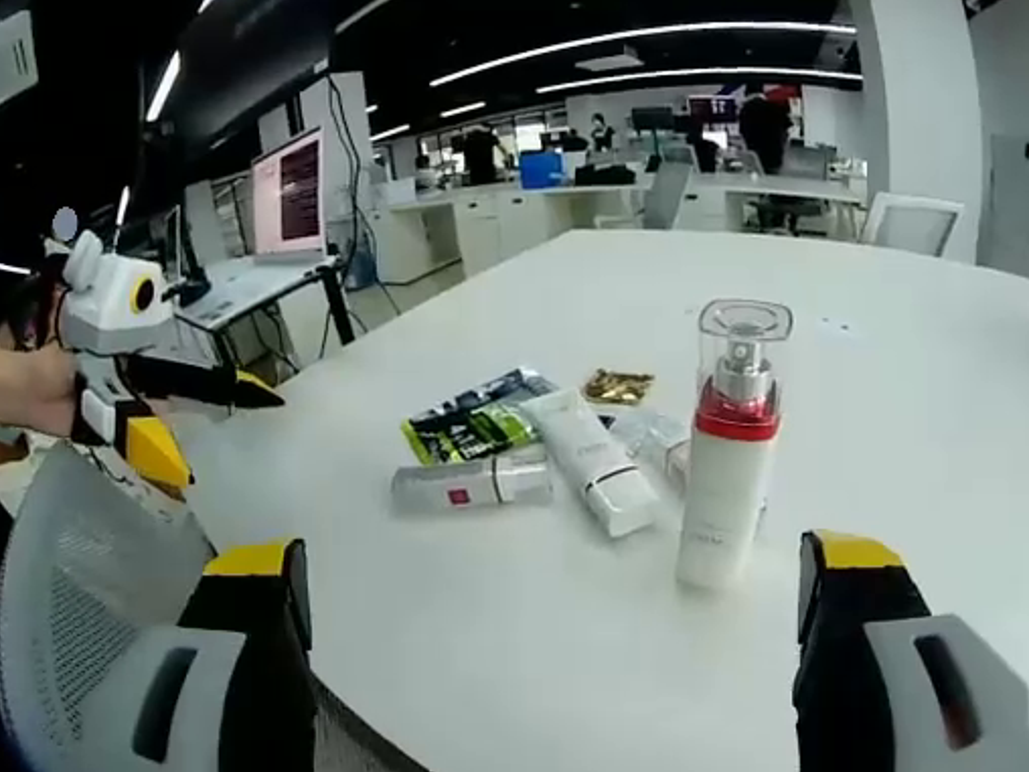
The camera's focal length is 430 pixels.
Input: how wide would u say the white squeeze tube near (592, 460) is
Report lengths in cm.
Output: Somewhere near 4.4 centimeters.
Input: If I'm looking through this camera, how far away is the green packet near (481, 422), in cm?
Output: 40.7 centimeters or so.
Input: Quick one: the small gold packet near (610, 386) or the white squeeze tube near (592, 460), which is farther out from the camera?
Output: Looks like the small gold packet.
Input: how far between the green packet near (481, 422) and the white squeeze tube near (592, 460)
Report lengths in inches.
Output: roughly 5.7 inches
